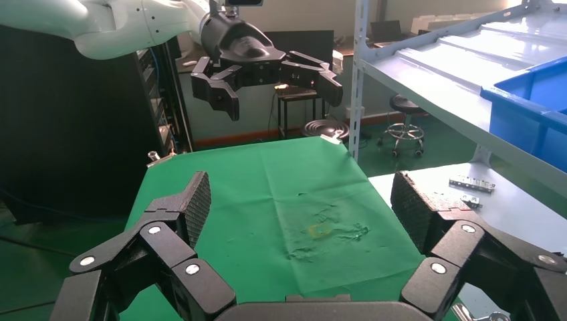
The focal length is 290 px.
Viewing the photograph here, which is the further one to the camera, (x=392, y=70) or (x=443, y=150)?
(x=443, y=150)

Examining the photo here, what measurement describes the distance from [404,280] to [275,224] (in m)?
0.27

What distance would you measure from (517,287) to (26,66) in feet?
5.79

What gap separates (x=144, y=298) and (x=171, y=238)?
0.48 metres

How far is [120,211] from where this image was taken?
174.9 cm

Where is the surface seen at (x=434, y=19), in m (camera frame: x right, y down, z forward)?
(1.400, -1.362, 2.719)

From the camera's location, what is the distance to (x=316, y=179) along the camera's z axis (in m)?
0.75

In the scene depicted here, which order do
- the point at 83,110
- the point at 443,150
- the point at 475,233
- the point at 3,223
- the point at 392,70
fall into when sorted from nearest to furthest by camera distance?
the point at 475,233
the point at 392,70
the point at 83,110
the point at 3,223
the point at 443,150

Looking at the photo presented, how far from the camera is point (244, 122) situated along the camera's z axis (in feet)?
8.69

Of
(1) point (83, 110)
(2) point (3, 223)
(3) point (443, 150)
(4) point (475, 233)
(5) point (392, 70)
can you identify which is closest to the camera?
(4) point (475, 233)

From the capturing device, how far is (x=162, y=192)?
0.72 metres

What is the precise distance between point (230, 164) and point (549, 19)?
0.83 metres

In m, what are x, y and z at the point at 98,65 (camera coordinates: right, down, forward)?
(-0.869, -0.459, 1.345)

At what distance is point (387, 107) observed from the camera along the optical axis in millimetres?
2836

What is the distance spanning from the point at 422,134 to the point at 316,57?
1.16 m

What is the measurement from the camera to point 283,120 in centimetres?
262.7

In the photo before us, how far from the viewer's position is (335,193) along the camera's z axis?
0.71 meters

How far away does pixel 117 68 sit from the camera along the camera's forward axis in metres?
1.37

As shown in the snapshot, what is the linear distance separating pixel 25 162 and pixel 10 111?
0.893 feet

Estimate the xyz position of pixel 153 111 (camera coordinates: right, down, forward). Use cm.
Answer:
(-70.0, -27.8, 154.0)

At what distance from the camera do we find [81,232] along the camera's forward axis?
1.72 m

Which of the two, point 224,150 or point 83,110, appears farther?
point 83,110

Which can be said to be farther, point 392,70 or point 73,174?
point 73,174
